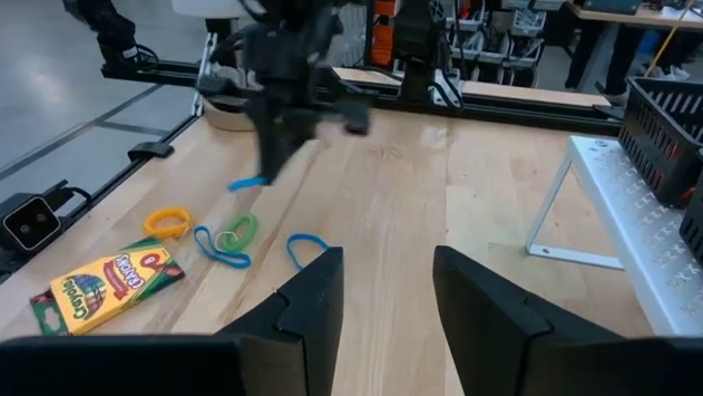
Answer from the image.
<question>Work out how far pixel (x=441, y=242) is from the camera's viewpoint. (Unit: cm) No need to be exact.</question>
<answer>41 centimeters</answer>
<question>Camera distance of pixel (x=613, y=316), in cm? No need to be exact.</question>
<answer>34 centimeters</answer>
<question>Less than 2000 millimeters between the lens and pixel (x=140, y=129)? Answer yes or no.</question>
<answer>No</answer>
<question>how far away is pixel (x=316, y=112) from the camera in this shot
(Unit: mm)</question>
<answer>352 millimeters</answer>
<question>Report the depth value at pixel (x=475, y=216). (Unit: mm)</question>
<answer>445 millimeters</answer>
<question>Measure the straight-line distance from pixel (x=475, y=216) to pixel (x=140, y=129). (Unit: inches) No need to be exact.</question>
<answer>99 inches</answer>
